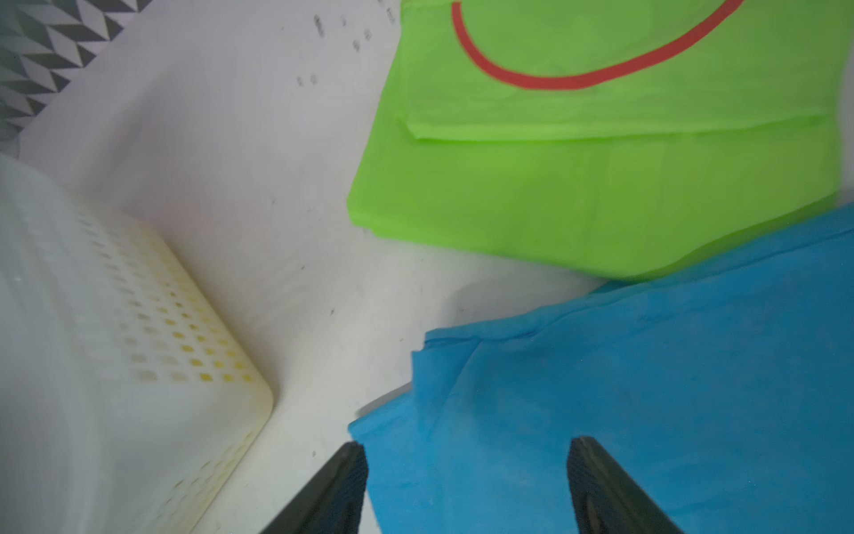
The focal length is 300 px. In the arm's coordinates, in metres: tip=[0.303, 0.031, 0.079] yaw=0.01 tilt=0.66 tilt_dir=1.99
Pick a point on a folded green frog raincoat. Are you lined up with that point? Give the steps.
Folded green frog raincoat: pixel (600, 185)
Spot straight below the gripper: (479, 401)
Offset right in the image ≈ 0.058 m
Offset up in the image ≈ 0.095 m
Image right, in the arm's axes = (cos(yaw), sin(yaw)) = (cos(0.01), sin(0.01)) = (1.000, 0.010)
Image up, in the arm's axes = (-sin(yaw), cos(yaw)) = (-0.010, 1.000)
Move = offset right * image right + offset up * image up = 0.058 * (1.000, 0.010) + 0.095 * (-0.010, 1.000) = (0.057, 0.096) m
Goal = tip + move = (0.303, 0.031) + (0.057, 0.096) = (0.360, 0.127) m
Length of the move = sqrt(0.057^2 + 0.096^2) = 0.112 m
Lined up (within 0.02 m)? 0.112 >= 0.02, so no
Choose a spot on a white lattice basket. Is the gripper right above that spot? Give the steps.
White lattice basket: pixel (161, 333)
Spot straight below the gripper: (479, 401)
Offset right in the image ≈ -0.164 m
Offset up in the image ≈ 0.029 m
Image right, in the arm's axes = (cos(yaw), sin(yaw)) = (cos(0.01), sin(0.01)) = (1.000, 0.010)
Image up, in the arm's axes = (-sin(yaw), cos(yaw)) = (-0.010, 1.000)
Move = offset right * image right + offset up * image up = -0.164 * (1.000, 0.010) + 0.029 * (-0.010, 1.000) = (-0.164, 0.027) m
Goal = tip + move = (0.303, 0.031) + (-0.164, 0.027) = (0.139, 0.058) m
Length of the move = sqrt((-0.164)^2 + 0.027^2) = 0.166 m
Lined up (within 0.02 m)? 0.166 >= 0.02, so no
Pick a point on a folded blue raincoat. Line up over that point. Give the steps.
Folded blue raincoat: pixel (646, 393)
Spot straight below the gripper: (479, 401)
Offset right in the image ≈ 0.071 m
Offset up in the image ≈ 0.009 m
Image right, in the arm's axes = (cos(yaw), sin(yaw)) = (cos(0.01), sin(0.01)) = (1.000, 0.010)
Image up, in the arm's axes = (-sin(yaw), cos(yaw)) = (-0.010, 1.000)
Move = offset right * image right + offset up * image up = 0.071 * (1.000, 0.010) + 0.009 * (-0.010, 1.000) = (0.071, 0.010) m
Goal = tip + move = (0.303, 0.031) + (0.071, 0.010) = (0.374, 0.041) m
Length of the move = sqrt(0.071^2 + 0.010^2) = 0.072 m
Lined up to begin with (within 0.02 m)? 0.072 >= 0.02, so no
